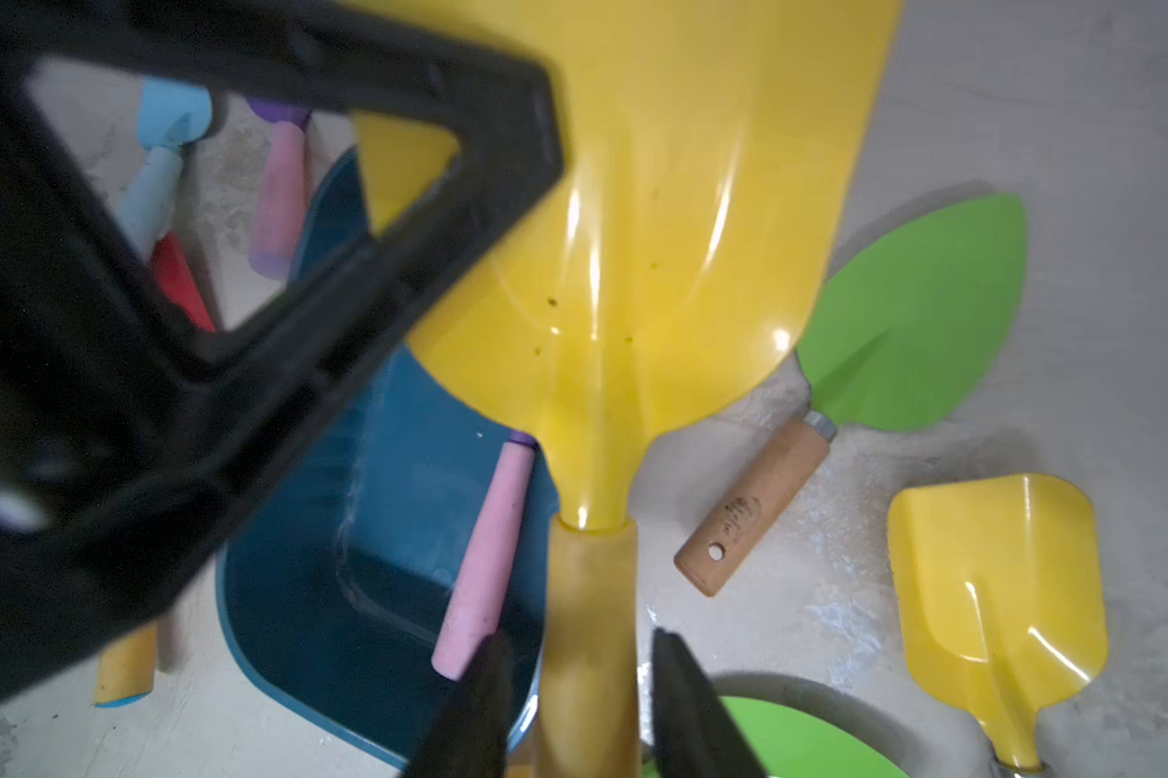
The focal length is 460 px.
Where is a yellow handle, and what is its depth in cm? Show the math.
Position in the image: (587, 739)
Endpoints: (541, 666), (635, 666)
Span in the image = 635 − 541 = 94 px
Physical span ≈ 1.7 cm
Distance = focal length × physical span ÷ span in the image = 460 × 1.7 ÷ 94 = 8.3 cm
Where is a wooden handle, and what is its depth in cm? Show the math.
Position in the image: (796, 451)
Endpoints: (690, 581), (814, 428)
Span in the image = √((814 − 690)² + (581 − 428)²) = 197 px
Physical span ≈ 8.2 cm
Distance = focal length × physical span ÷ span in the image = 460 × 8.2 ÷ 197 = 19.1 cm
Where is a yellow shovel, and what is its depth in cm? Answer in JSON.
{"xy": [990, 544], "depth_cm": 18.2}
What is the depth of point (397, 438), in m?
0.270
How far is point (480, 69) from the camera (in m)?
0.061
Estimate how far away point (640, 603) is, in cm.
23.0
